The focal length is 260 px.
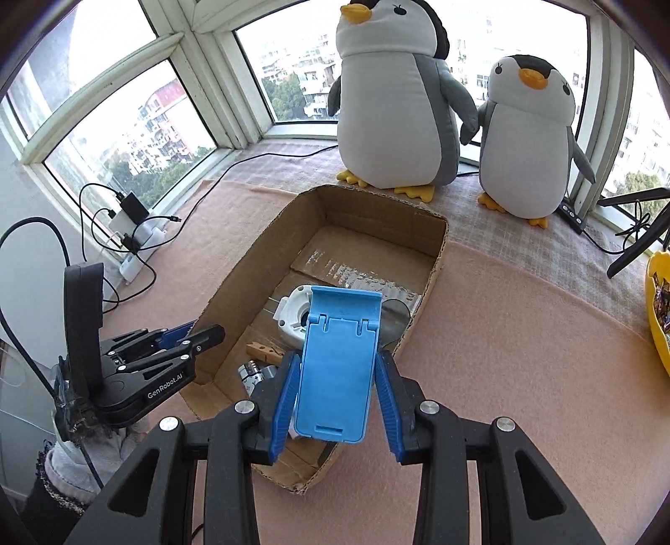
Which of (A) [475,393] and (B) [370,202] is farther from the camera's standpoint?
(B) [370,202]

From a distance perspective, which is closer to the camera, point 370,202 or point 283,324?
point 283,324

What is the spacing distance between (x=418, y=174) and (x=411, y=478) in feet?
1.101

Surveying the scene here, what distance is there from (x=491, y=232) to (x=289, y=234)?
243 mm

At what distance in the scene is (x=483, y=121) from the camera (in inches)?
8.55

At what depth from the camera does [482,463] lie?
0.202ft

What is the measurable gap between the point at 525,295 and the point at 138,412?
1.144 ft

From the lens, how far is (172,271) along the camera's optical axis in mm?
374

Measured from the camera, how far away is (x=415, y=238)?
258 millimetres

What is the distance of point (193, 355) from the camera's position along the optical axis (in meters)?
0.174

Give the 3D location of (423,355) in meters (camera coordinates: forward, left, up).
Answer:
(0.221, -0.079, -0.058)

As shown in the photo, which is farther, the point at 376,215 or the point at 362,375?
the point at 376,215

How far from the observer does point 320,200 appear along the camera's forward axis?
294 mm

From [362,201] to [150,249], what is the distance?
42.5cm

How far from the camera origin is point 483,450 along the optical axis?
0.203 ft

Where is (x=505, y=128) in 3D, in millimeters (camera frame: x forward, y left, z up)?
(193, -184, 177)

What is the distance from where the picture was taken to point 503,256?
0.251m

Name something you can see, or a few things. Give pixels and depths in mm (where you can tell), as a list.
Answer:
- cardboard box (436, 260)
- blue phone stand (338, 366): 121 mm
